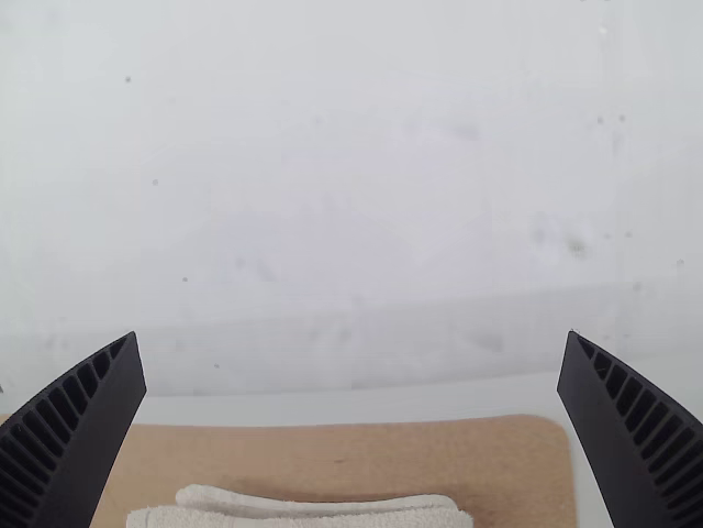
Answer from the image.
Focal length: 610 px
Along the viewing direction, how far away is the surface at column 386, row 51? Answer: 65.4 cm
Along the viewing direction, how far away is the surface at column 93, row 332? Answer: 94.4 cm
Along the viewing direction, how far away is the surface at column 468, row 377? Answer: 83.3 cm
